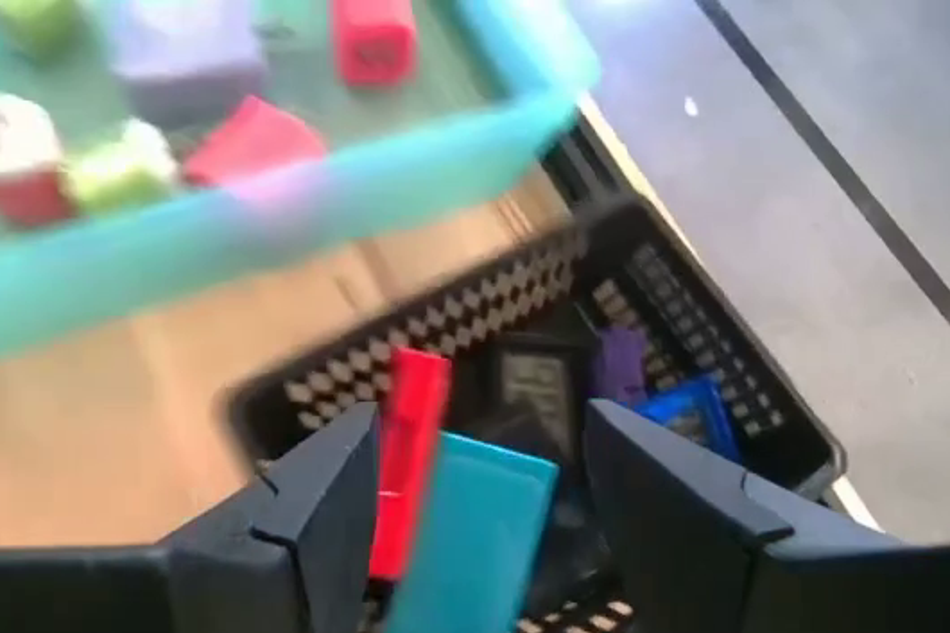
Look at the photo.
between the purple block at (185, 56) and the black slotted basket at (612, 262), the one farther from the fingertips is the purple block.
Along the image's vertical axis, the black slotted basket at (612, 262) is displaced from the red block at (373, 29) in this direction: down.
In this photo, the way the black slotted basket at (612, 262) must go, left or right, to reach the red block at (373, 29) is left.
